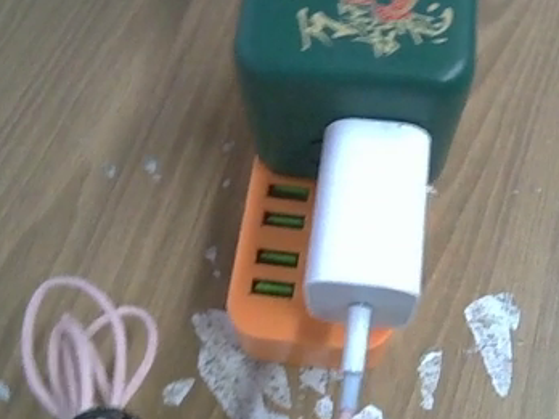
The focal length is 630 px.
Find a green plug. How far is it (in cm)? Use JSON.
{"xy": [357, 26], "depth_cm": 14.3}
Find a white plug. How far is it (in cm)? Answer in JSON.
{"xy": [363, 264], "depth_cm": 13.9}
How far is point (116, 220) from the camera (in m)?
0.224
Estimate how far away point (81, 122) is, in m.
0.240
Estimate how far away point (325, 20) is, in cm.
14.4
